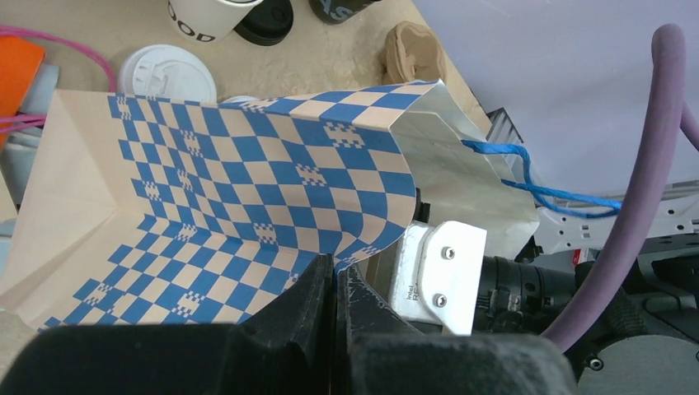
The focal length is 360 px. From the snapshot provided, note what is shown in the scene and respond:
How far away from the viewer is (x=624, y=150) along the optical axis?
26.70 inches

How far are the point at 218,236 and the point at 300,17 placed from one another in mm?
375

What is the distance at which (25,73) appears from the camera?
288 millimetres

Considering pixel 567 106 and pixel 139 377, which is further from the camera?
pixel 567 106

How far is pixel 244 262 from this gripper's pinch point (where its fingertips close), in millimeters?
87

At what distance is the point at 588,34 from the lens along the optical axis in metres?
0.568

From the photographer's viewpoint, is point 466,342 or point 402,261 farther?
point 402,261

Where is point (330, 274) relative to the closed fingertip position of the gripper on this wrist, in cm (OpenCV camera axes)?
(0.0, -0.1, -3.3)

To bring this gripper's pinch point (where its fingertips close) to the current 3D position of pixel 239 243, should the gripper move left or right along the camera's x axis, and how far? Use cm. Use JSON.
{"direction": "left", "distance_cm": 6.5}

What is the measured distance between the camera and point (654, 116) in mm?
99

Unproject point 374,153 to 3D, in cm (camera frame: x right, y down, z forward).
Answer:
(0.8, -1.9, 14.4)

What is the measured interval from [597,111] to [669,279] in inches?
22.92

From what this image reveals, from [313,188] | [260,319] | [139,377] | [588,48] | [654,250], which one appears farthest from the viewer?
[588,48]

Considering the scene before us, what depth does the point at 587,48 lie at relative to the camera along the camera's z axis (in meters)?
0.584

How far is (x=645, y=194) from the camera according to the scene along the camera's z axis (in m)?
0.097

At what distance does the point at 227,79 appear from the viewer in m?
0.415

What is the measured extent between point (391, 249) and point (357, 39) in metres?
0.473

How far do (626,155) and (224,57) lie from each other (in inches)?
29.09

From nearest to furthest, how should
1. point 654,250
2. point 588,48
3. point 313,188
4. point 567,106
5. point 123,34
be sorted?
point 313,188 < point 654,250 < point 123,34 < point 588,48 < point 567,106

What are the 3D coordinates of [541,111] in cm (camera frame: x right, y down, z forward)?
(37.9, -18.1, 71.3)

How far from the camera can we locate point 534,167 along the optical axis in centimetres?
82.6

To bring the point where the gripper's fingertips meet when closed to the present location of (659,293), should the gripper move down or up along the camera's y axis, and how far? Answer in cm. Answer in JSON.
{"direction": "down", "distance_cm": 2.3}

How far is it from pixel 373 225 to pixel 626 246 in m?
0.093

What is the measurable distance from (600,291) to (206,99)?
381 millimetres

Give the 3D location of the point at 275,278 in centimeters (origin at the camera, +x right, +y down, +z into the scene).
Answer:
(-4.4, 4.3, 19.8)

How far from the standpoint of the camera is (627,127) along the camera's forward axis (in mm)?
645

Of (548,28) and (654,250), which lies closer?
(654,250)
